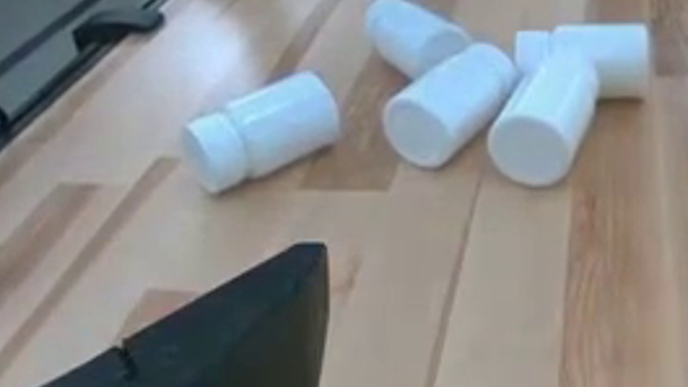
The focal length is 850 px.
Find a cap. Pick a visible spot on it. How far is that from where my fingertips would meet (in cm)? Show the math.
Where the fingertips would meet: at (554, 272), depth ≈ 10.9 cm
Cap: at (219, 154), depth ≈ 39.6 cm
Forward = object depth - fingertip depth = 39.6 - 10.9 = 28.7 cm
Right of the fingertips ≈ -13.0 cm
Down from the fingertips ≈ -0.6 cm
Total distance = √(forward² + right² + down²) = √(28.7² + (-13.0)² + (-0.6)²) = 31.5 cm
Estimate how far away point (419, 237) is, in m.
0.372
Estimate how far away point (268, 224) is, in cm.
39.0
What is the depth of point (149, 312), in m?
0.343
